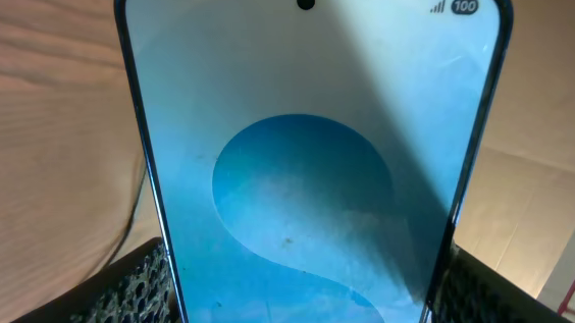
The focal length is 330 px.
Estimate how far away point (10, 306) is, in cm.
24.7
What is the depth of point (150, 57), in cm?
7.0
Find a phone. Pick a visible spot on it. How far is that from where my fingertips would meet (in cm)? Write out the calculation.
Where the fingertips would meet: at (305, 259), depth ≈ 9.5 cm
Phone: at (313, 73), depth ≈ 7.1 cm
Ahead = object depth - fingertip depth = 7.1 - 9.5 = -2.4 cm
Right of the fingertips ≈ 0.2 cm
Down from the fingertips ≈ -4.8 cm
Straight-line distance = √(ahead² + right² + down²) = √((-2.4)² + 0.2² + (-4.8)²) = 5.4 cm
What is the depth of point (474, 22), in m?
0.065
